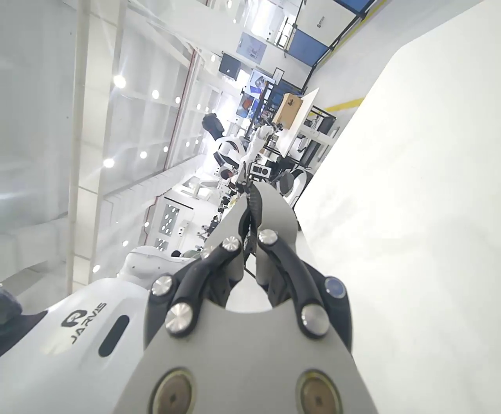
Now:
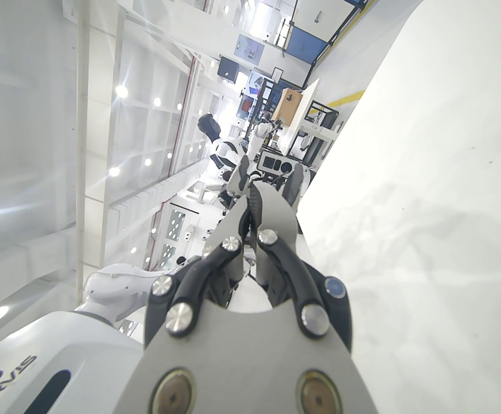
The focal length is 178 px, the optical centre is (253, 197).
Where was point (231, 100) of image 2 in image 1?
[231, 97]
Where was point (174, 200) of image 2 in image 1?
[169, 194]
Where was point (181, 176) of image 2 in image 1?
[176, 171]
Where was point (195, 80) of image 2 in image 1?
[194, 74]
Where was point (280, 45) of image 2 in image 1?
[282, 44]
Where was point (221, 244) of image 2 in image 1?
on the gripper
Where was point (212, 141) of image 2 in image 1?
[215, 139]
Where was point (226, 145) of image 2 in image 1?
[229, 144]
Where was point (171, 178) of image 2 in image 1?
[166, 172]
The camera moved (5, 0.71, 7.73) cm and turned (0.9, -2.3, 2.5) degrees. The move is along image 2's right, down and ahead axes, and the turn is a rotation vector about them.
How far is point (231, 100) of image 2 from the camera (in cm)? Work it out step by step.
Same point in image 1: (231, 97)
Lens distortion: small
With the camera's turn undone = (231, 97) rotated by (-0.9, 2.3, -2.5) degrees = (234, 102)
Parallax in x = 234 − 231 = 3 px, too small to triangulate
Estimated depth ≈ 504.3 cm
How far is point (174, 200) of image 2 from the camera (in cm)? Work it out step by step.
Same point in image 1: (169, 194)
Lens distortion: small
With the camera's turn undone = (169, 194) rotated by (-0.9, 2.3, -2.5) degrees = (178, 200)
Parallax in x = 178 − 174 = 4 px, too small to triangulate
Estimated depth ≈ 539.3 cm
